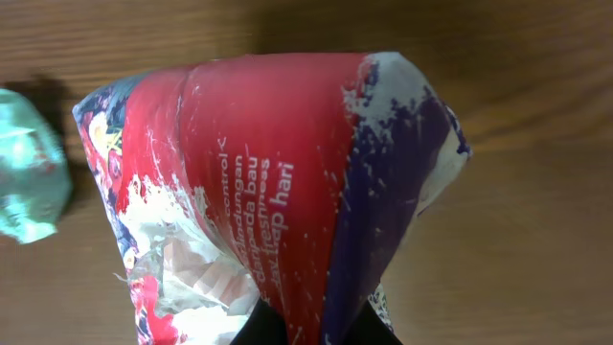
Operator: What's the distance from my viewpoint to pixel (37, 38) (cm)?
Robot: 24.7 centimetres
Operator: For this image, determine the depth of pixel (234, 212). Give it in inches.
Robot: 2.5 inches
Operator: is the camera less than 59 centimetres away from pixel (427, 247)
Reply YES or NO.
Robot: YES
